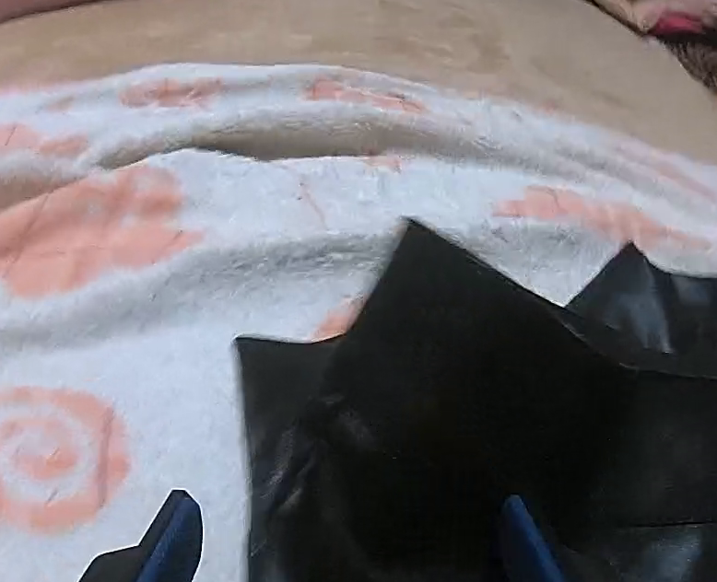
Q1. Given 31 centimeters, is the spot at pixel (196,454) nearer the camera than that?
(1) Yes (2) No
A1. 1

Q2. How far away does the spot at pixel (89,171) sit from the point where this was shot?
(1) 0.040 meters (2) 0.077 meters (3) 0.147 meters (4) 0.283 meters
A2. 4

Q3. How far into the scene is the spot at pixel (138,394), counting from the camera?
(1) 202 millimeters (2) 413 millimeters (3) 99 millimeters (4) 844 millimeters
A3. 1

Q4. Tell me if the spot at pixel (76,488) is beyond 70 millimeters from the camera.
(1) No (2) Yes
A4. 2

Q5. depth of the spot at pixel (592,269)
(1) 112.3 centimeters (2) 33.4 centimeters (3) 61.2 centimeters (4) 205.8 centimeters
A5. 2

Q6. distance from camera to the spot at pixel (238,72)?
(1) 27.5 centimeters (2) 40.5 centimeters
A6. 2

